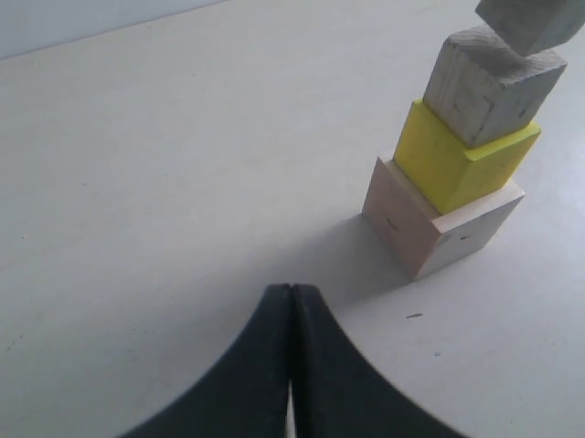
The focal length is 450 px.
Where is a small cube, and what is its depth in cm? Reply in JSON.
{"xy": [486, 91], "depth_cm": 25.0}
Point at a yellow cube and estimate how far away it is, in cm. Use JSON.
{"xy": [453, 173], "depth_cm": 29.3}
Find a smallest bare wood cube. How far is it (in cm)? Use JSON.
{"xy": [427, 241], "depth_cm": 33.4}
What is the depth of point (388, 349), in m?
0.346
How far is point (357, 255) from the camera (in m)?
0.393
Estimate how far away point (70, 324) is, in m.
0.349
